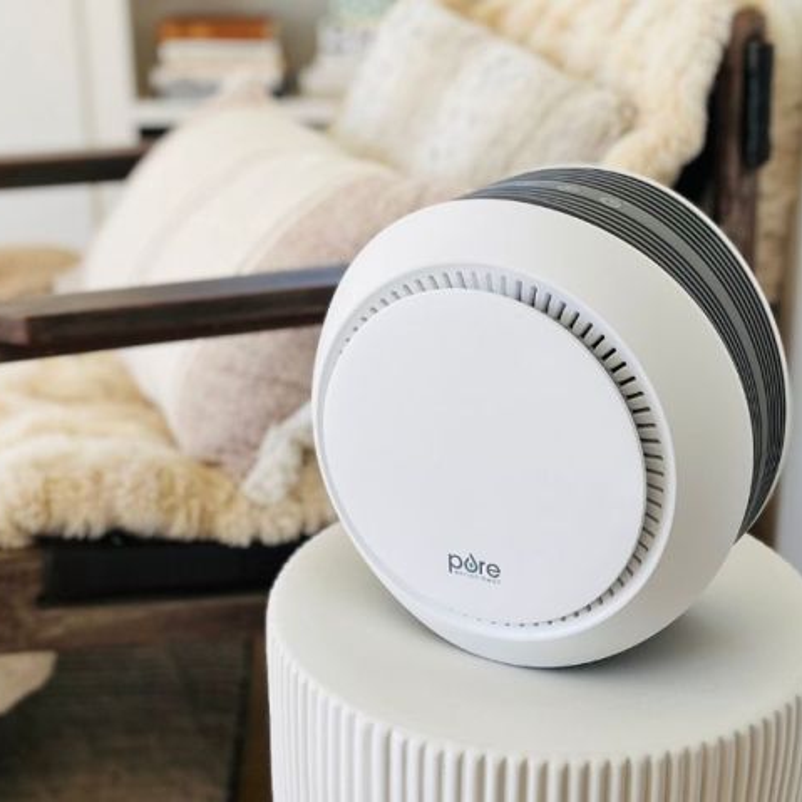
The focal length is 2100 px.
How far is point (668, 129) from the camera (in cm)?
171.5
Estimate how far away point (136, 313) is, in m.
1.561
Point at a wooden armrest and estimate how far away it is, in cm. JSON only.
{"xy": [104, 317], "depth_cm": 155.1}
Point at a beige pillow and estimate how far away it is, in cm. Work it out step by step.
Location: (231, 233)
Edge pixels: (181, 447), (282, 113)
Span in pixels = sqrt((282 - 181)^2 + (447 - 113)^2) = 349 px
True span: about 30.0 cm
Distance from the camera = focal length * true span / span in pixels = 2100 * 30.0 / 349 = 180.5 cm
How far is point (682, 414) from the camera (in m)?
1.256
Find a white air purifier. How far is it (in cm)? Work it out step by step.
Location: (550, 412)
Edge pixels: (486, 653), (610, 171)
Span in pixels = sqrt((610 - 486)^2 + (653 - 171)^2) = 498 px
True span: about 30.7 cm
Distance from the camera = focal length * true span / span in pixels = 2100 * 30.7 / 498 = 129.5 cm
